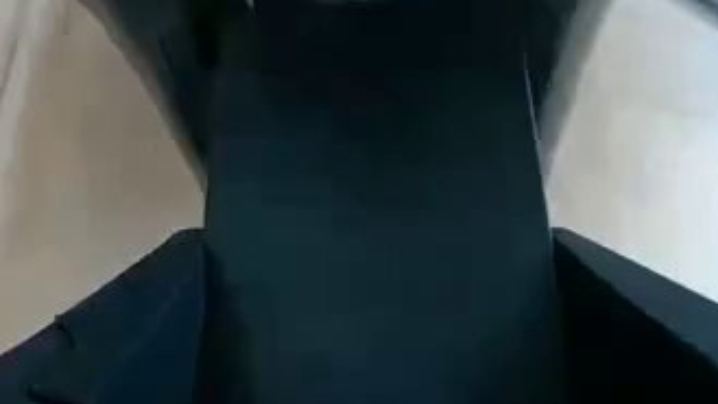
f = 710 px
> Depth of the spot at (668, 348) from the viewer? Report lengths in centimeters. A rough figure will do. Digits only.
7
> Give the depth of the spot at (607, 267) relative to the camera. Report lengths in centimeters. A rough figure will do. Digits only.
9
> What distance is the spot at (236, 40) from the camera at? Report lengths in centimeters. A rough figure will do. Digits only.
11
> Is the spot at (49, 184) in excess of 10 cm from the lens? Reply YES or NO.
YES
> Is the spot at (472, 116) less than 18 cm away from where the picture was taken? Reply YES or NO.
YES
